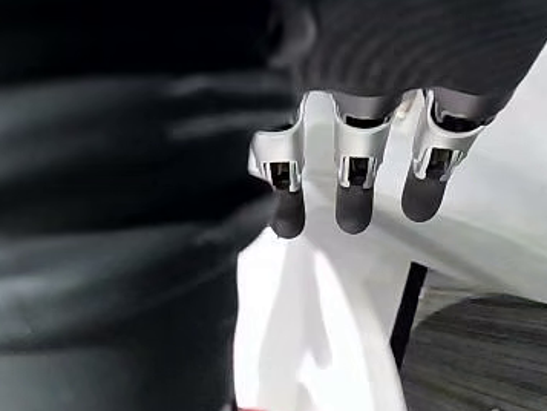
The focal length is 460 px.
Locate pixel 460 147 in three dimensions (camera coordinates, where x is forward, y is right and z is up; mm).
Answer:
(128, 53, 16)

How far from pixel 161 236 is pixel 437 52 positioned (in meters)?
0.046

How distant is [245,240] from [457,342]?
0.875 meters

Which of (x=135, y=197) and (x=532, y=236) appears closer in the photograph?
(x=135, y=197)

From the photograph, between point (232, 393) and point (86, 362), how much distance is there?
2.4 centimetres

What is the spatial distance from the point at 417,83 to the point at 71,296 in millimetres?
58

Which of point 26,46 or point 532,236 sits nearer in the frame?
point 26,46

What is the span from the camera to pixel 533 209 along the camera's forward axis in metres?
0.346

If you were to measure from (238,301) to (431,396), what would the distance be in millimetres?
901

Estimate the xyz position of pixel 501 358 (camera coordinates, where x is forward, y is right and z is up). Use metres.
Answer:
(0.731, 0.390, -0.260)

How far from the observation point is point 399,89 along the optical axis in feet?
0.249

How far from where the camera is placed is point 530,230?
0.344m

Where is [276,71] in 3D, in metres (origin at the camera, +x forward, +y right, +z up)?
(0.056, 0.001, 0.016)

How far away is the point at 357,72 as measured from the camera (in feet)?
0.234

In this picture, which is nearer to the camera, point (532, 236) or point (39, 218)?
point (39, 218)

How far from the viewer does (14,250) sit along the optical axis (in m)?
0.048

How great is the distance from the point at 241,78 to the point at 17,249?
28 mm

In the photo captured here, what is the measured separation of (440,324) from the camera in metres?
0.871

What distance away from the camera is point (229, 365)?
6.5 centimetres

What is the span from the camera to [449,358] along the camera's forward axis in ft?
2.705

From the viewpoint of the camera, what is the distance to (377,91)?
76mm
